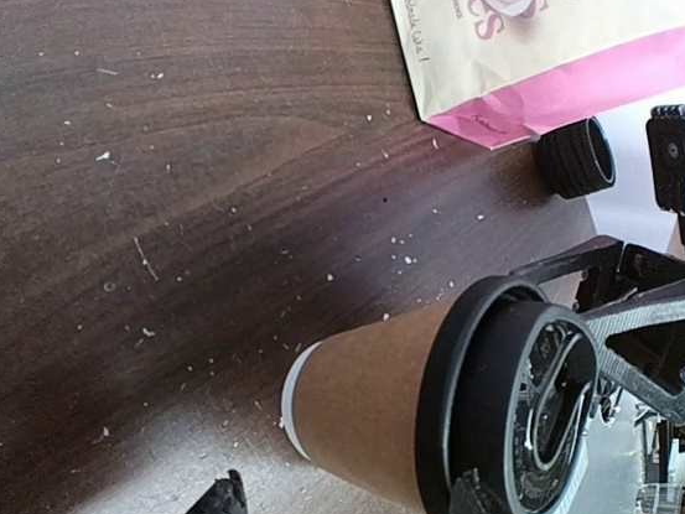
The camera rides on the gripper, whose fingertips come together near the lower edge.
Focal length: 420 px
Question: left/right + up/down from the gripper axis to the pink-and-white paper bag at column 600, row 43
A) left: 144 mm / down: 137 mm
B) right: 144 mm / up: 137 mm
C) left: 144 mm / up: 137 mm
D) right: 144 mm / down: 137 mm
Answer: B

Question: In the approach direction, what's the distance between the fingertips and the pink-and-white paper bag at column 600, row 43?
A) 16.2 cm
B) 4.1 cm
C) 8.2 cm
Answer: A

